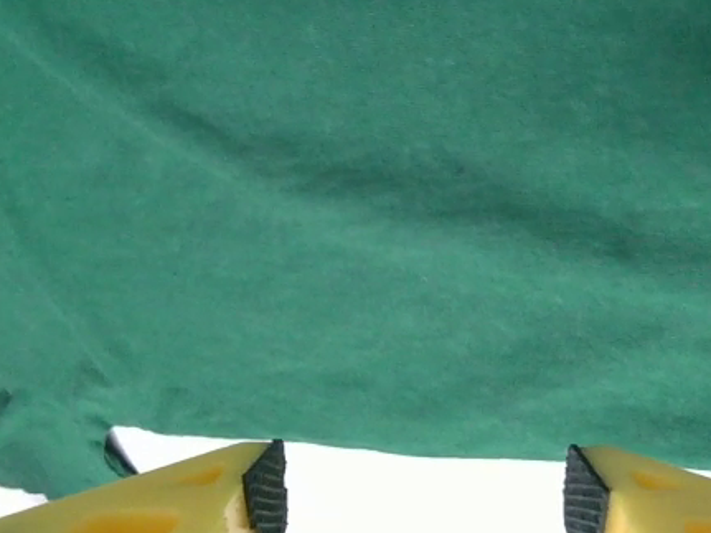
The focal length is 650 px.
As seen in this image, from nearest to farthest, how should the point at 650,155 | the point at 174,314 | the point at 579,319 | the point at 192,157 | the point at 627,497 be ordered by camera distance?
the point at 627,497 → the point at 650,155 → the point at 579,319 → the point at 192,157 → the point at 174,314

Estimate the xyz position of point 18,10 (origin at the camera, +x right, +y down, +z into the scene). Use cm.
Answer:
(-9.5, -7.2, 18.9)

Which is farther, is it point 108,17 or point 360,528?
point 360,528

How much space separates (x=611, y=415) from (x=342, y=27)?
0.12 m

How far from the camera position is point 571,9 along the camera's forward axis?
4.59 inches

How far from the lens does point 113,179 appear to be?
216mm

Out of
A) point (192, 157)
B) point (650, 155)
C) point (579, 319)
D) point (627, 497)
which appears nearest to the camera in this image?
point (627, 497)

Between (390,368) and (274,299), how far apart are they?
0.04 meters

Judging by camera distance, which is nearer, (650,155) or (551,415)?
(650,155)

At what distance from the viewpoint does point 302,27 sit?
148 millimetres

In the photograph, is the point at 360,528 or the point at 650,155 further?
the point at 360,528

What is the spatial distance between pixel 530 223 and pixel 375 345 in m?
0.07

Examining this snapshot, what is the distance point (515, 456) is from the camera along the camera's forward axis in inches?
8.11

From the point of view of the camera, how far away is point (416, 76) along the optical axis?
14.1 centimetres

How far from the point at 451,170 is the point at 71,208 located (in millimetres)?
150

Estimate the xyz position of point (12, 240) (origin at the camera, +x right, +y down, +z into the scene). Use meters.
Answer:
(-0.137, -0.011, 0.272)

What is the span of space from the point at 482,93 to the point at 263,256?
95 mm

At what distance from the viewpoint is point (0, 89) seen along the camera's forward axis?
0.21 m

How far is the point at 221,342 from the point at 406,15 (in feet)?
0.50

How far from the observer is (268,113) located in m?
0.17

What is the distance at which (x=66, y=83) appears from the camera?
198mm

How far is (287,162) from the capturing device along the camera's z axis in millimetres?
175

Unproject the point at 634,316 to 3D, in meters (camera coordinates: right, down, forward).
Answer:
(0.068, 0.012, 0.152)
